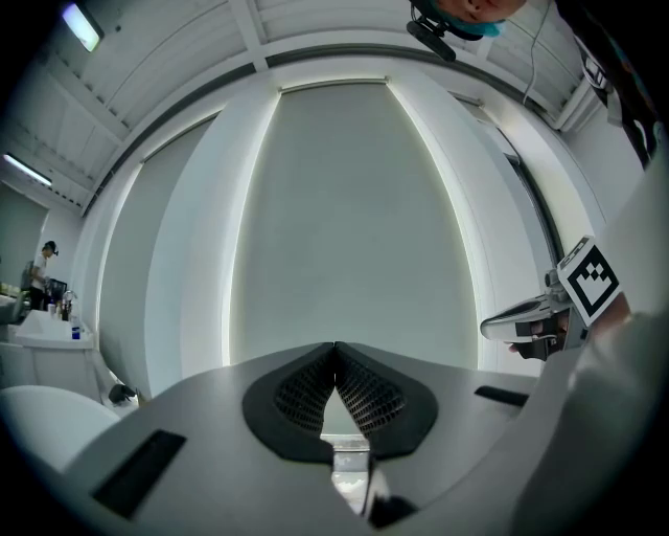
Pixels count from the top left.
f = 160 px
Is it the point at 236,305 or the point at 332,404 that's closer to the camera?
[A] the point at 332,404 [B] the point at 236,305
A
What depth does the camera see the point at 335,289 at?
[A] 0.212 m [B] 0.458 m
B
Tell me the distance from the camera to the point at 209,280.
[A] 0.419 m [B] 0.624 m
A
